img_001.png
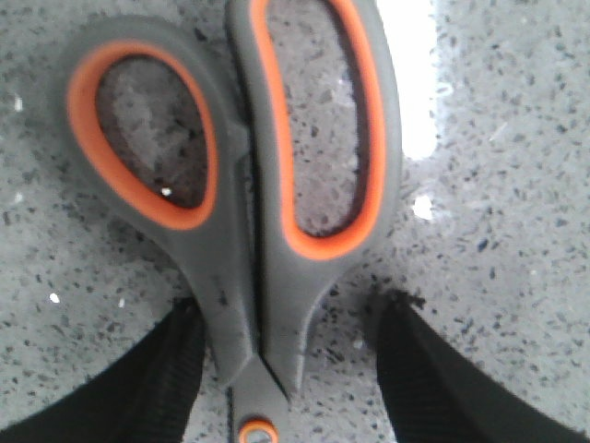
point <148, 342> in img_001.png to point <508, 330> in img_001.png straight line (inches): 4
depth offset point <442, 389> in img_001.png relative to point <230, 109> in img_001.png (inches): -1
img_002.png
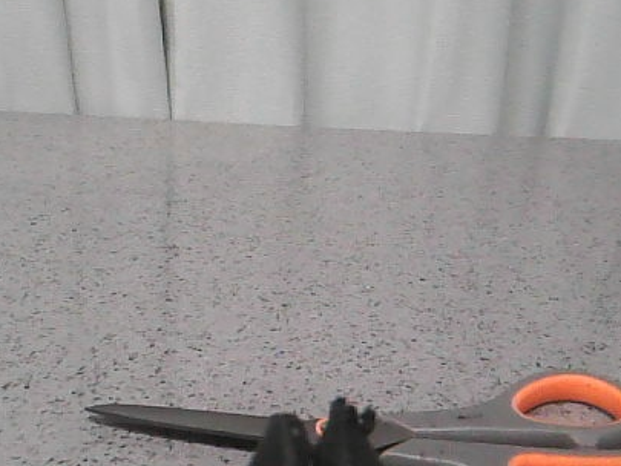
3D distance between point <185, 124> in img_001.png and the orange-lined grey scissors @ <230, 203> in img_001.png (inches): 1
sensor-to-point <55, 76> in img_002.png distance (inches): 22
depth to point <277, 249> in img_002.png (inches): 15
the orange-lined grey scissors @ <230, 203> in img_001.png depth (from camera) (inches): 4
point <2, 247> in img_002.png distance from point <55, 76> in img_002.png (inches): 9
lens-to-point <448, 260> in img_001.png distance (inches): 5
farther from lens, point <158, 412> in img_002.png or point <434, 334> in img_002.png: point <434, 334> in img_002.png
